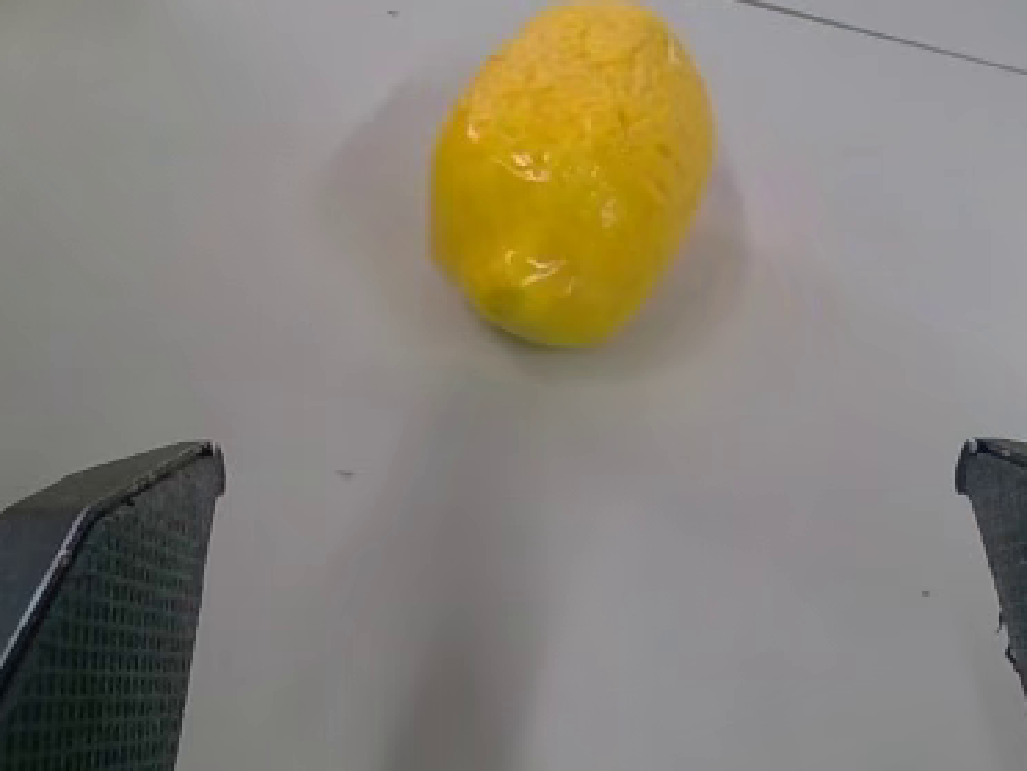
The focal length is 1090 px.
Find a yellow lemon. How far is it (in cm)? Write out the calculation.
Location: (572, 153)
Endpoints: (463, 97), (684, 239)
Span in the image = √((684 - 463)² + (239 - 97)²) = 263 px
Actual span ≈ 4.6 cm
Distance from the camera = focal length · actual span / span in the image = 1090 · 4.6 / 263 = 19.1 cm
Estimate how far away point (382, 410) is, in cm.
18.9
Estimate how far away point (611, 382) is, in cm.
20.2
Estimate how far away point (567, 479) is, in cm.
18.5
